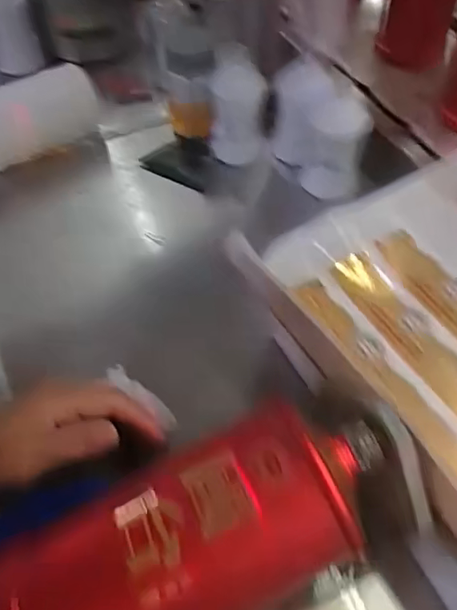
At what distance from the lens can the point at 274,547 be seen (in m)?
0.250

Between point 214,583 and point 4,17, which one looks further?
point 4,17

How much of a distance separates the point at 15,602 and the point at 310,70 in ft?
1.612

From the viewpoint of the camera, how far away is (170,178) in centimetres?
57.9

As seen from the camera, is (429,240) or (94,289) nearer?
(429,240)

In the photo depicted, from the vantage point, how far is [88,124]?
66.6 cm

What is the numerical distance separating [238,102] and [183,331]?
0.255 meters

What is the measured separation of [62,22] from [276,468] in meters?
0.617

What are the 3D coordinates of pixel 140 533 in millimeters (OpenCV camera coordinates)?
(-39, 103, 247)

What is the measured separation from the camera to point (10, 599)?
9.97 inches

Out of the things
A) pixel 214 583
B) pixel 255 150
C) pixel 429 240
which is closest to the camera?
pixel 214 583

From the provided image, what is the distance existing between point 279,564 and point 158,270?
38.0cm

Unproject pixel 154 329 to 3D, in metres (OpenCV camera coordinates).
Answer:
(-0.084, 0.027, 0.617)

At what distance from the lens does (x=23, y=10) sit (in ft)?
2.158

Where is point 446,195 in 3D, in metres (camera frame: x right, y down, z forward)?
(0.187, -0.094, 0.448)

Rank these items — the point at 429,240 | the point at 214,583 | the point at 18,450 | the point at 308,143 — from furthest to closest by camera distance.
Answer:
the point at 308,143
the point at 429,240
the point at 18,450
the point at 214,583

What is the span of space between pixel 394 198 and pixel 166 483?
31.7 cm

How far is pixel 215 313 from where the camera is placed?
59.7 centimetres

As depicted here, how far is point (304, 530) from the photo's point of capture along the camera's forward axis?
0.814 feet

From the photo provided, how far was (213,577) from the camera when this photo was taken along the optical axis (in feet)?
0.818

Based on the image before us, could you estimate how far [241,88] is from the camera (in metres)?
0.526

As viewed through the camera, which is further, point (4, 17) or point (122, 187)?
point (4, 17)

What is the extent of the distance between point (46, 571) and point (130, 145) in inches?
18.11
